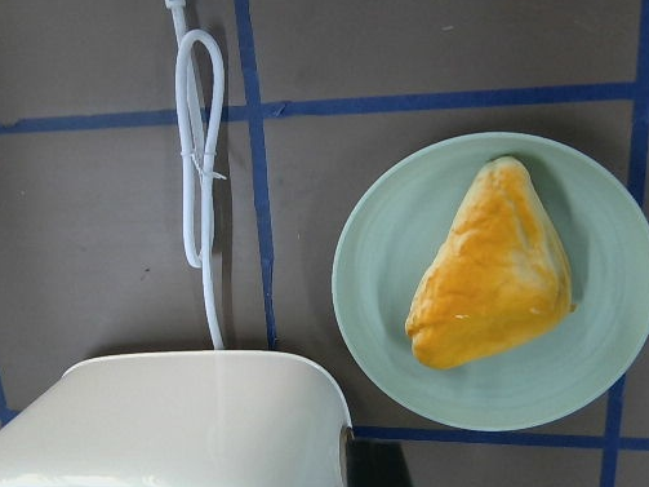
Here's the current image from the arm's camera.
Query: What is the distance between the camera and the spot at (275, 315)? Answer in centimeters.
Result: about 43.3 cm
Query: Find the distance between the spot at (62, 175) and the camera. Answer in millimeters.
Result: about 434 mm
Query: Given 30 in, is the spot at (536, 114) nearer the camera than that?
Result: yes
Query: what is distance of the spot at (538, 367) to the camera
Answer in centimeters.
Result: about 39.8 cm
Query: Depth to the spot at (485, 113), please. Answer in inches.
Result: about 14.4 in
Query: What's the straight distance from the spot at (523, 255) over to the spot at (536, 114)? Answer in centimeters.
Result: about 8.8 cm
